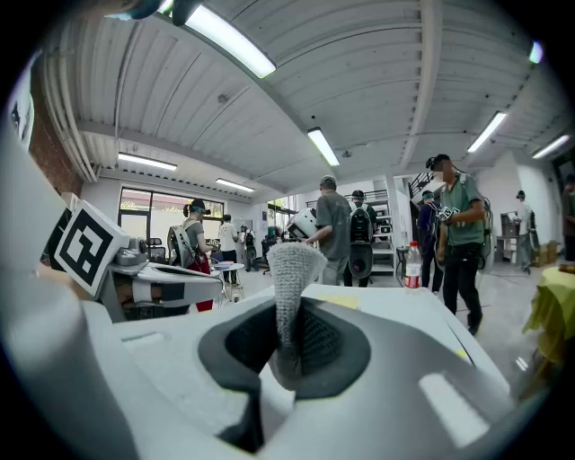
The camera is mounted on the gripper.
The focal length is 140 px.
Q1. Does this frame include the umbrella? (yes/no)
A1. no

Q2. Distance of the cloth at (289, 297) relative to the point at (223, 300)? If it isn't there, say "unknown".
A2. approximately 272 centimeters

